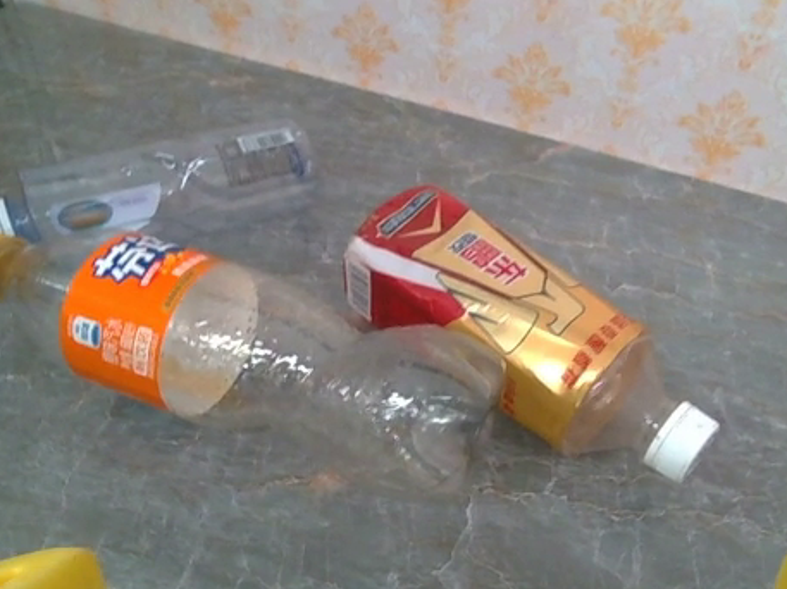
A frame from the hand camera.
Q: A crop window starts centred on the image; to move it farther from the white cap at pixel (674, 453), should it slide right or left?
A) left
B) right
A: A)
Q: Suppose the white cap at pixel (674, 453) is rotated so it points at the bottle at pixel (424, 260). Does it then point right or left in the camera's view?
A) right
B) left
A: B)
